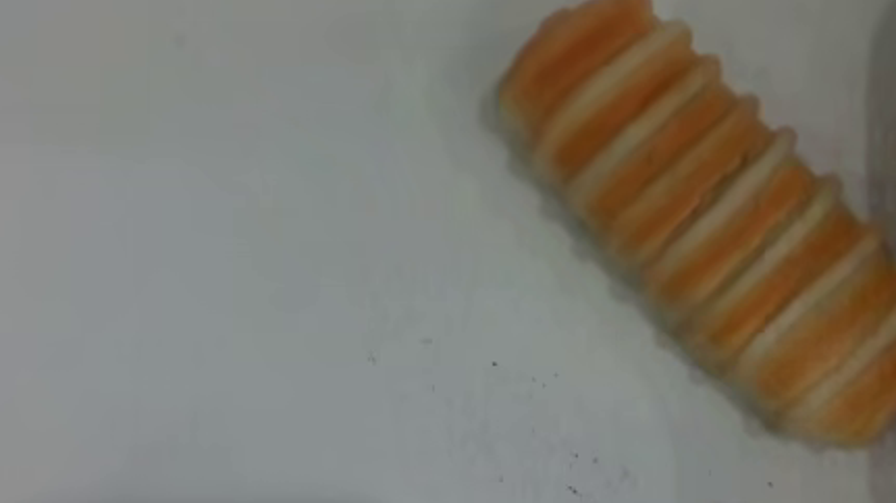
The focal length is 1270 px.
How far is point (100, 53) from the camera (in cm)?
33.4
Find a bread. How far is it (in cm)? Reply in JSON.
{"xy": [786, 298], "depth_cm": 31.4}
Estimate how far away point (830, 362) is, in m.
0.316
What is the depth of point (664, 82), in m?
0.314
